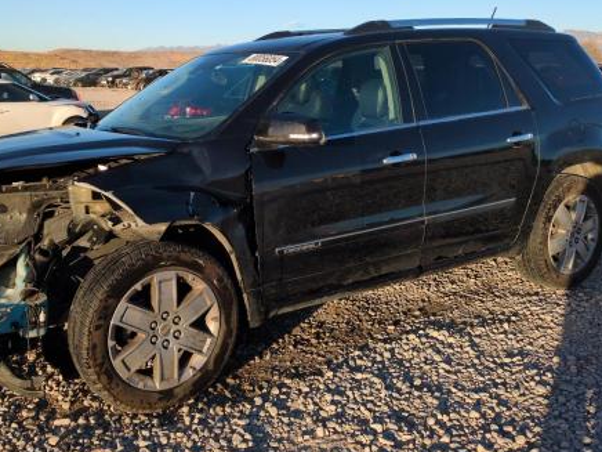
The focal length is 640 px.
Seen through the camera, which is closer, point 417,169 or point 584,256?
point 417,169

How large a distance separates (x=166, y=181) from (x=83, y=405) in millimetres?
1267

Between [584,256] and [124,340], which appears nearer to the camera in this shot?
[124,340]

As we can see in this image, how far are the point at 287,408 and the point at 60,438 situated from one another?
3.71 feet

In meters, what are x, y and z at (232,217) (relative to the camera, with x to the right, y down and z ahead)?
(-0.36, -0.04, 3.32)

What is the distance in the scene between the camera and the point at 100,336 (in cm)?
303

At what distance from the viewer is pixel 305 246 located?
3.58 metres

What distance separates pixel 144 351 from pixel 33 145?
4.36 feet

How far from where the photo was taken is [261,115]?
351cm

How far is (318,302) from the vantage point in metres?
3.75

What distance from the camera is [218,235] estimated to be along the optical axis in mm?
3295

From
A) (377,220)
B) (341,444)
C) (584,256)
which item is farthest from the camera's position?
(584,256)

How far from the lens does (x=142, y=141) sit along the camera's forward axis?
11.4 feet

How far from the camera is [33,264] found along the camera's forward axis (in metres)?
3.19

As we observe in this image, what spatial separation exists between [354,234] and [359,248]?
0.10 meters

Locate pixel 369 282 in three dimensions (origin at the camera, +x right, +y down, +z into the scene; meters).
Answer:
(0.41, 0.34, 3.96)

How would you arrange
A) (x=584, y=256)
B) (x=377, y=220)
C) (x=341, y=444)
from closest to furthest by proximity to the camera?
1. (x=341, y=444)
2. (x=377, y=220)
3. (x=584, y=256)

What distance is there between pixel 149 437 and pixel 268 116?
1749 millimetres

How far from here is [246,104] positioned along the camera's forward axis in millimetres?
3557

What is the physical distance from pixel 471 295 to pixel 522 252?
486 mm

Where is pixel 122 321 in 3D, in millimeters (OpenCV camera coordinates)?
(-870, 463, 3094)

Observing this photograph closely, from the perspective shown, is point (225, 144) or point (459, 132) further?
point (459, 132)

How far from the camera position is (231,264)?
11.4 feet
